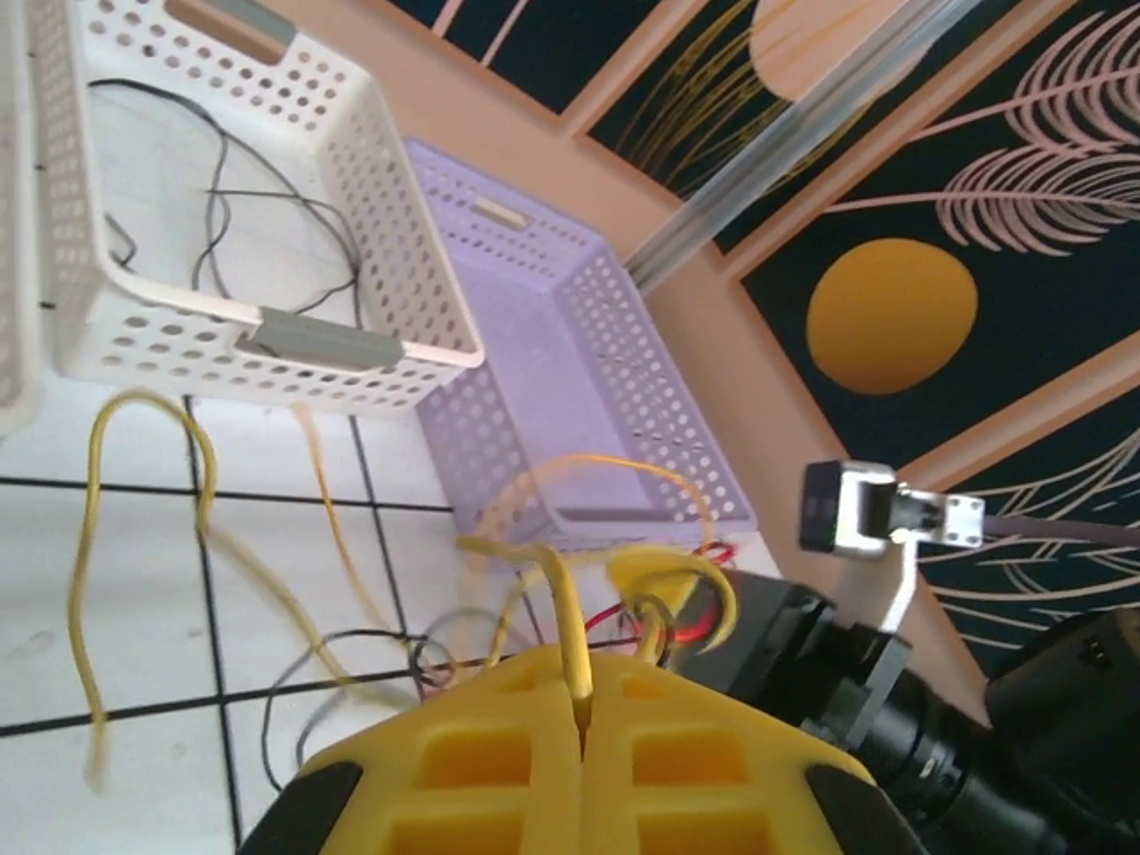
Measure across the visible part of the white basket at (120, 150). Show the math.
Real size ≈ 22.2 cm
Opposite edges: (47, 207), (426, 207)
Size in pixels = 426 − 47 = 379 px
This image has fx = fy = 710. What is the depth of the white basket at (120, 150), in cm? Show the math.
Distance = focal length × real size ÷ size in pixels = 710 × 22.2 ÷ 379 = 41.6 cm
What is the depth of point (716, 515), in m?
0.594
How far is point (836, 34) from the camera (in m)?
0.772
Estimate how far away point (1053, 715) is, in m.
0.252
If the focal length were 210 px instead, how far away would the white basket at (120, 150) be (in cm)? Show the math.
Distance = focal length × real size ÷ size in pixels = 210 × 22.2 ÷ 379 = 12.3 cm
